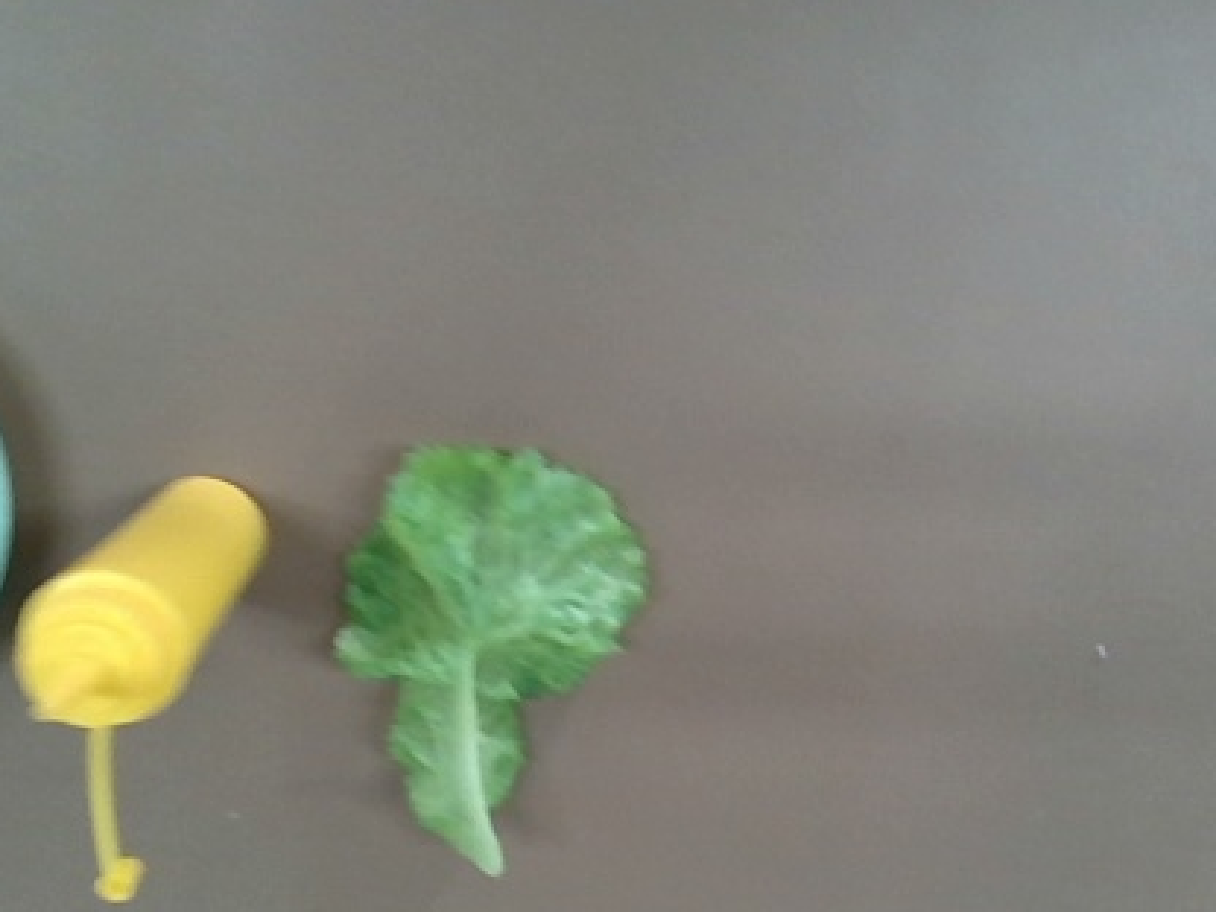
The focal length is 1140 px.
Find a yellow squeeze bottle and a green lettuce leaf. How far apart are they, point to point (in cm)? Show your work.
Yellow squeeze bottle: at (118, 627), depth ~ 31.7 cm
Green lettuce leaf: at (501, 568), depth ~ 44.5 cm
Gap across the image ~ 10.9 cm
Depth gap = 44.5 - 31.7 = 12.8 cm
Total distance = sqrt(gap across the image**2 + depth gap**2) = sqrt(10.9**2 + 12.8**2) = 16.8 cm
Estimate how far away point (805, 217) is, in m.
0.421
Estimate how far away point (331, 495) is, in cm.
45.4
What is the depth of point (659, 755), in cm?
49.0
